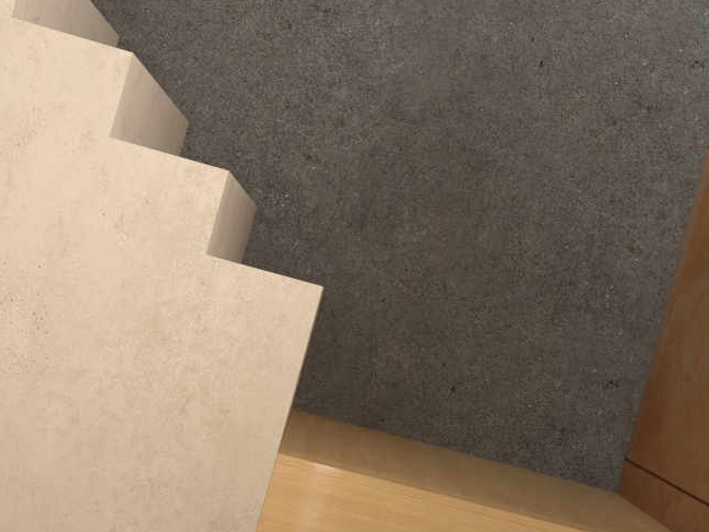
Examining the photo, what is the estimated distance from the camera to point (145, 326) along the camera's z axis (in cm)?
202

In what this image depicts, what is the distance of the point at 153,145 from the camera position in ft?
8.08

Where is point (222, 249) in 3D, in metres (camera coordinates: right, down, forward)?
(-0.31, -0.04, 2.29)

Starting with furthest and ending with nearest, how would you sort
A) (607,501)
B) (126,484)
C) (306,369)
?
(306,369)
(607,501)
(126,484)

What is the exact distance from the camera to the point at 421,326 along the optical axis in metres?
2.84

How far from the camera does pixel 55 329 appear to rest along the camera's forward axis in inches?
79.5

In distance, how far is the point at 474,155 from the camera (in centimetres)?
286

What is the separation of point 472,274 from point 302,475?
3.38 ft

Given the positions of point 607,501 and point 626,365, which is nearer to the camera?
point 607,501

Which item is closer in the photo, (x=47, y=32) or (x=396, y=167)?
(x=47, y=32)

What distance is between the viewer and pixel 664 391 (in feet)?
8.77

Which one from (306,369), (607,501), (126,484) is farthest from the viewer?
(306,369)

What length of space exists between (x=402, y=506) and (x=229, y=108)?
1.34 meters

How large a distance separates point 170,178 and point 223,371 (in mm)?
413

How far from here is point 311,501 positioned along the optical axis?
6.64ft

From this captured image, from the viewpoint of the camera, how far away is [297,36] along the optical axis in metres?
2.86

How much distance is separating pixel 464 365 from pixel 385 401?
258 mm

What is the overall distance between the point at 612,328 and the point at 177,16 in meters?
1.56

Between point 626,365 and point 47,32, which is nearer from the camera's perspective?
point 47,32

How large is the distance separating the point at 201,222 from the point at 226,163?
2.73 feet

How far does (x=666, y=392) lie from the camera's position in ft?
8.70

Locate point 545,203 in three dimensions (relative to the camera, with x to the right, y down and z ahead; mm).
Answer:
(569, -186, 2860)

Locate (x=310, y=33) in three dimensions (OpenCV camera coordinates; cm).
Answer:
(-12, -67, 286)
